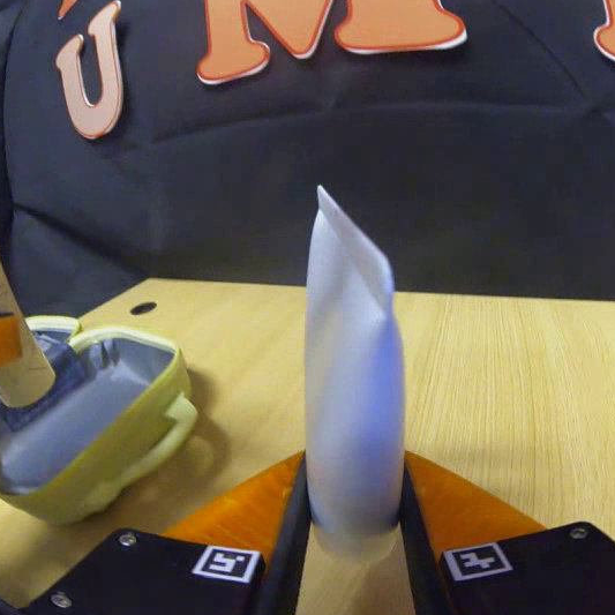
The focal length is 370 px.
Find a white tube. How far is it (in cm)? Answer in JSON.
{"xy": [355, 349], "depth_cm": 9.5}
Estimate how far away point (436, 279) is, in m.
0.51
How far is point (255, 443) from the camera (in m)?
0.30
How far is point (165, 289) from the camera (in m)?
0.66
